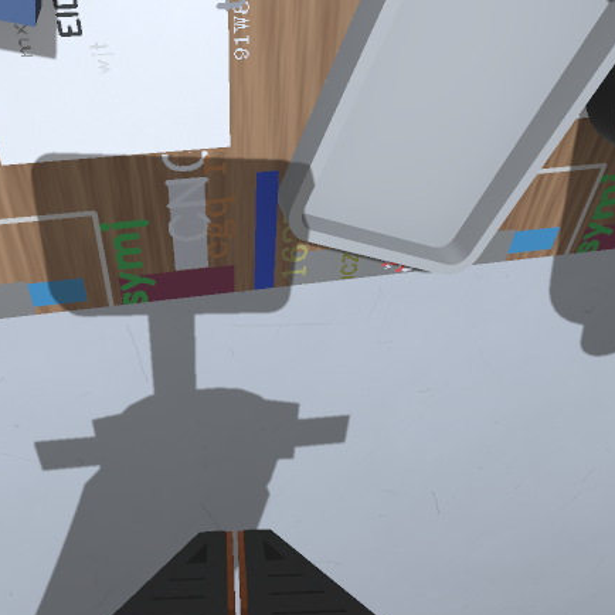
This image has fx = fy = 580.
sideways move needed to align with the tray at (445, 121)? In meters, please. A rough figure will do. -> My estimate is 0.06 m to the right.
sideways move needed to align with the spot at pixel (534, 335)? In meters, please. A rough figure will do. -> My estimate is 0.13 m to the right.
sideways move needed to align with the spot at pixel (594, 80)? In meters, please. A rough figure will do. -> My estimate is 0.10 m to the right.
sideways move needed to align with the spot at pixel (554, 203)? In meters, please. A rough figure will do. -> My estimate is 0.11 m to the right.
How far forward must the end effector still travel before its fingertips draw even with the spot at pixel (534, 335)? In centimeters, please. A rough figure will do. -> Looks like 13 cm.
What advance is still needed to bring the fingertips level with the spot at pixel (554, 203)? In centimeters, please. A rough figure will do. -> 11 cm in the pointing direction.
